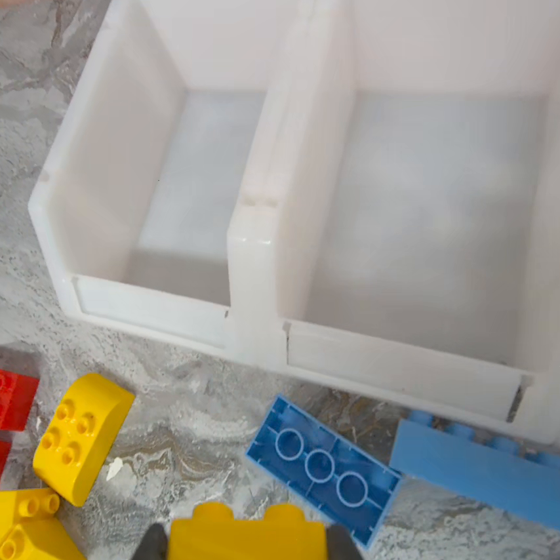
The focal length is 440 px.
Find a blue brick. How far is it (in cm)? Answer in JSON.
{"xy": [519, 481], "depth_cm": 16.3}
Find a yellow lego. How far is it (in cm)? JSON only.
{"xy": [81, 432], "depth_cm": 23.6}
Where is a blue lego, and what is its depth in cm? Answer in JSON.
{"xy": [326, 471], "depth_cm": 19.6}
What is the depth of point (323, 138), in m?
0.208
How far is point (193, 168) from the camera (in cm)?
29.1
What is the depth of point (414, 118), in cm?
25.1
